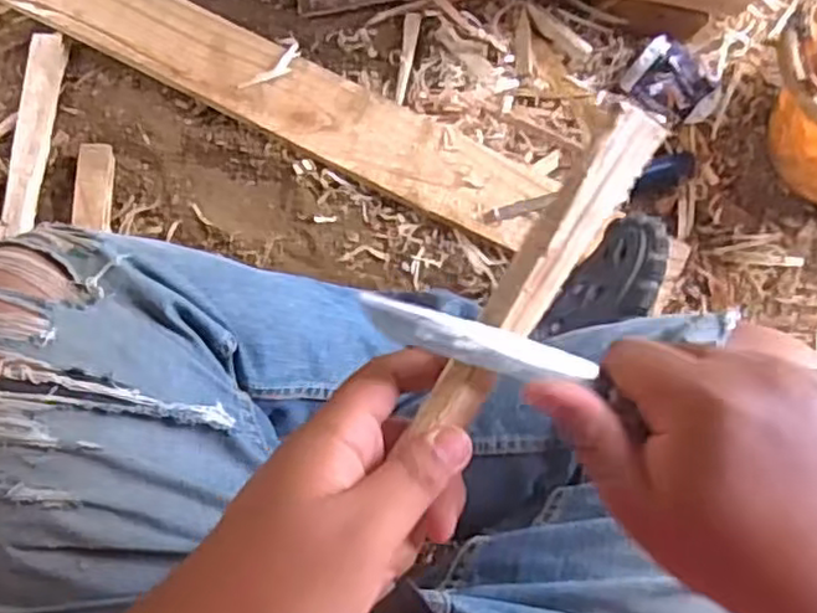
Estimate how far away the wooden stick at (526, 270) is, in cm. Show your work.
Edges: (647, 113), (433, 430)
Real span ≈ 16.3 cm
Apparent span = √((647 − 433)² + (430 − 113)²) = 382 px
Focal length ≈ 800 px
Depth = focal length × real span / apparent span = 800 × 16.3 / 382 = 34.1 cm
